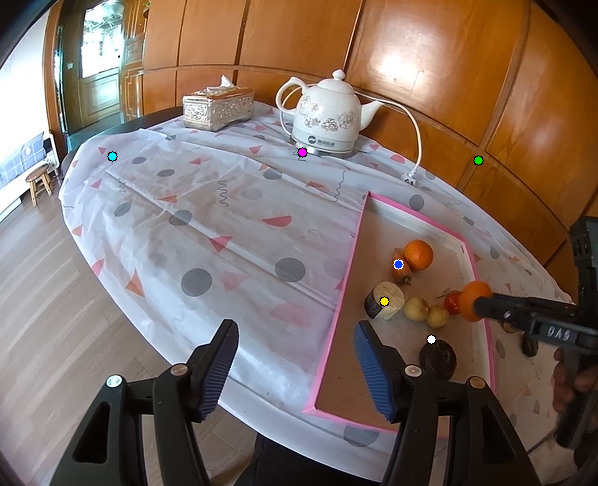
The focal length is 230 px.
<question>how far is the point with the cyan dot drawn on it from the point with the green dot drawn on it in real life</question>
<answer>0.851 metres</answer>
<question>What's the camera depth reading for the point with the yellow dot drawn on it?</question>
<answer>0.200 metres</answer>
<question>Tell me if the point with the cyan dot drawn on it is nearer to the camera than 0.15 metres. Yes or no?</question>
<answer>no</answer>
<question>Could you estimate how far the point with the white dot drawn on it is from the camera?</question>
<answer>0.185 metres</answer>
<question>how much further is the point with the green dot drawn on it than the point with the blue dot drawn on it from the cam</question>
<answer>0.177 metres</answer>
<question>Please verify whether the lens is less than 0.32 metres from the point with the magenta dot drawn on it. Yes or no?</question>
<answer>no</answer>
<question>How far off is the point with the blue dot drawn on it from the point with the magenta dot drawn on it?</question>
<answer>0.302 metres</answer>
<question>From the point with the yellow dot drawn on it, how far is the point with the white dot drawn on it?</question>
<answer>0.065 metres</answer>
